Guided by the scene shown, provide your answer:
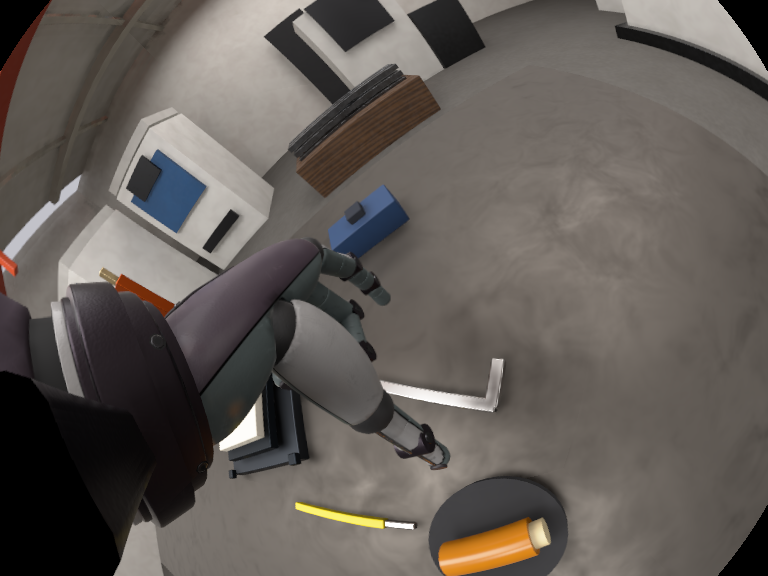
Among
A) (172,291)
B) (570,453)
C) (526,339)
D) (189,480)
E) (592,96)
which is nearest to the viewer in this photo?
(189,480)

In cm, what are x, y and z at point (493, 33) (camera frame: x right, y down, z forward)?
(202.3, -470.1, 298.3)

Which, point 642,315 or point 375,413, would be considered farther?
point 642,315

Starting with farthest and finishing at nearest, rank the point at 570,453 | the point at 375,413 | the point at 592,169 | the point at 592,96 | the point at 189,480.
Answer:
the point at 592,96 → the point at 592,169 → the point at 570,453 → the point at 375,413 → the point at 189,480

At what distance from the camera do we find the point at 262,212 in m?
3.71

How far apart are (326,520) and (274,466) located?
0.11 meters

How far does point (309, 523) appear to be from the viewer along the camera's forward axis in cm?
23.7

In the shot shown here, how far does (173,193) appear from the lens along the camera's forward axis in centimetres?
285.0

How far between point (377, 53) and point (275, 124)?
384.2cm

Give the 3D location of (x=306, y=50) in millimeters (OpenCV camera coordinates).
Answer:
(-1686, -5167, 3965)

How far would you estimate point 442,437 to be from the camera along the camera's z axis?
218 millimetres

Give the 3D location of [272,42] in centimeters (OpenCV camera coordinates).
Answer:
(-239.1, -526.4, 359.0)

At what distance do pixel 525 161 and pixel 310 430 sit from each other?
0.47 meters

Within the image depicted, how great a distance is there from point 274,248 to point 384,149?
281.6 centimetres

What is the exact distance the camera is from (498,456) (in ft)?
0.59

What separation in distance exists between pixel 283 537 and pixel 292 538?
23 millimetres

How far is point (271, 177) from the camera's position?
533.7 centimetres

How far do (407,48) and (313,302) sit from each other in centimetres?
425.4

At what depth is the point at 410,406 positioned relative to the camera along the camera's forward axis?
0.831 ft

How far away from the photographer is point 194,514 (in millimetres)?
376

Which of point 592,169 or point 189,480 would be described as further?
point 592,169

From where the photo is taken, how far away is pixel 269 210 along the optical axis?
154.83 inches

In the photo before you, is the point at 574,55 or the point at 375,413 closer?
the point at 375,413
